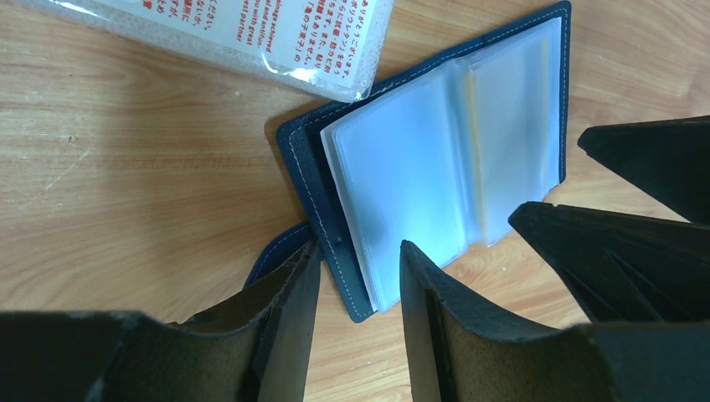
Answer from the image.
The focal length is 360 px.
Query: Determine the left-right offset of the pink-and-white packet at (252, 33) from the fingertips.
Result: left 0.025 meters
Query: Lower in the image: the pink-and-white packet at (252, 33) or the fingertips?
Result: the fingertips
